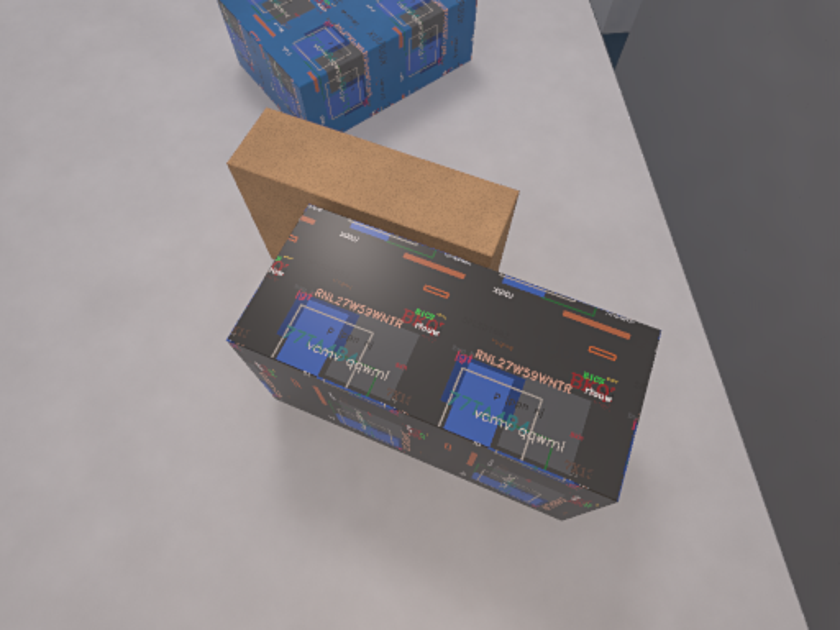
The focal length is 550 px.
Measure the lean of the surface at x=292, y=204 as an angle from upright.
0°.
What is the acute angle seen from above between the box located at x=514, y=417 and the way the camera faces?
68°.
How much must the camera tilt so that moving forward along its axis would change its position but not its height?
65°.
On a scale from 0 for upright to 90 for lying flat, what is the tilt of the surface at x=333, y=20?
90°.
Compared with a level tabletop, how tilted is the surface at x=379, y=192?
0°.
